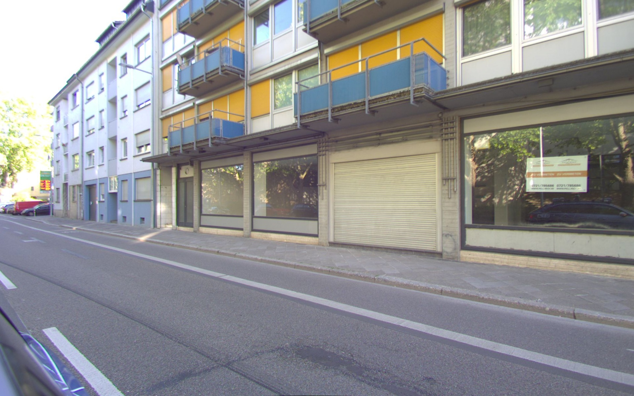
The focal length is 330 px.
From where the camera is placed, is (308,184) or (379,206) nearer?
(379,206)

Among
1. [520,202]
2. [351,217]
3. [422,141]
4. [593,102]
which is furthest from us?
[520,202]

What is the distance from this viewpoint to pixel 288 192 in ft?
66.2

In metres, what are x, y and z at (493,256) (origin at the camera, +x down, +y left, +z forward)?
(1.29, -4.05, 7.36)

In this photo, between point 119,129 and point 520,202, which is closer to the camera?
point 520,202

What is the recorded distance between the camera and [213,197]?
1637 cm

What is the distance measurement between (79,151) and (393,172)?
31101 millimetres

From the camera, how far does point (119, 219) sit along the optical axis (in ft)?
75.0

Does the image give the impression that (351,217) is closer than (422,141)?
No

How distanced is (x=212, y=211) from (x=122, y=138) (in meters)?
11.1

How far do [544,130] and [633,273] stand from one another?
10.5 ft

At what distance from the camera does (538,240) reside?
680 cm

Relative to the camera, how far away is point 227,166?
1426cm

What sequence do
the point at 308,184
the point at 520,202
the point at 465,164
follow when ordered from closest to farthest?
the point at 465,164
the point at 520,202
the point at 308,184

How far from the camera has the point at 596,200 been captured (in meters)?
16.8

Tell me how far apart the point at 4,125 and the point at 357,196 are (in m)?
95.6

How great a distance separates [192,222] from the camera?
53.5 feet

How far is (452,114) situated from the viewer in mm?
7884

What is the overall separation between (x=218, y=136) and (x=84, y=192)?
2327 centimetres

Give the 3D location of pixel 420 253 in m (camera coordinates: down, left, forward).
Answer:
(1.41, -2.78, 8.43)

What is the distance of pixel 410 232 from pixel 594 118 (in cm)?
439

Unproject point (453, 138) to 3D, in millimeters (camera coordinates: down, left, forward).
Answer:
(-1370, -3374, 7871)

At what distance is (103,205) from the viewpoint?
25246mm
